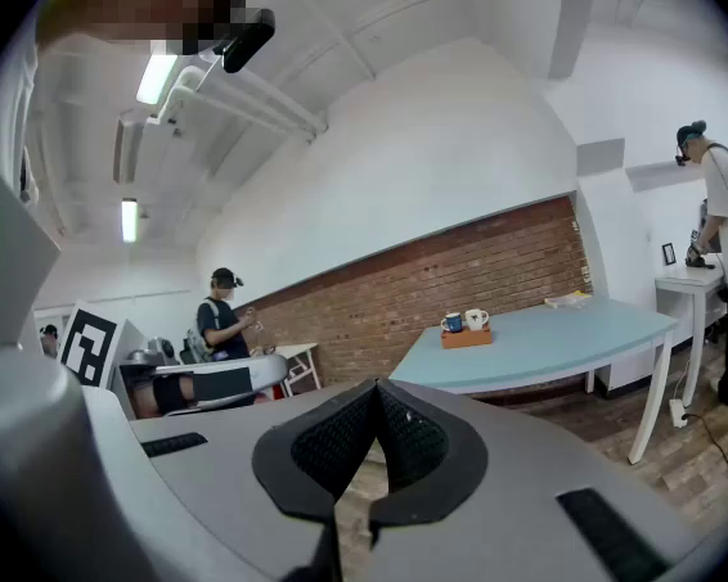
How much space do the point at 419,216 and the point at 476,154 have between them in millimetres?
563

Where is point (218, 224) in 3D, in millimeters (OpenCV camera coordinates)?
(-2503, -1116, 2817)

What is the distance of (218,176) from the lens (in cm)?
202.8

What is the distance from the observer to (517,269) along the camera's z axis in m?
1.056

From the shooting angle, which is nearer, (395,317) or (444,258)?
(444,258)

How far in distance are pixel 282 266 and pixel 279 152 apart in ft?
4.436

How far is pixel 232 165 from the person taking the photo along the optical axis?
193.6cm

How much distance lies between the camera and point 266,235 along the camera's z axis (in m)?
2.072

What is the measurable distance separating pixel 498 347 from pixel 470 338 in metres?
0.138

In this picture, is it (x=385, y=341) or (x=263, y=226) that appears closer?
(x=385, y=341)

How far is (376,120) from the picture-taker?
127.7 cm

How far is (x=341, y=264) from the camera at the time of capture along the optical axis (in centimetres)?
158.2

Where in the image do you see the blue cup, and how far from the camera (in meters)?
(452, 324), 0.884 meters

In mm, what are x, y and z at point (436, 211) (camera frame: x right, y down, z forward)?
(470, -521, 1161)

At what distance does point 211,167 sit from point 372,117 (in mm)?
2038

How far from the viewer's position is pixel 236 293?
8.544ft

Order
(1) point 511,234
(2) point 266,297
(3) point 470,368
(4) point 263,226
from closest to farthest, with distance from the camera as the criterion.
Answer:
(3) point 470,368 → (1) point 511,234 → (4) point 263,226 → (2) point 266,297

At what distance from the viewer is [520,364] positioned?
543mm
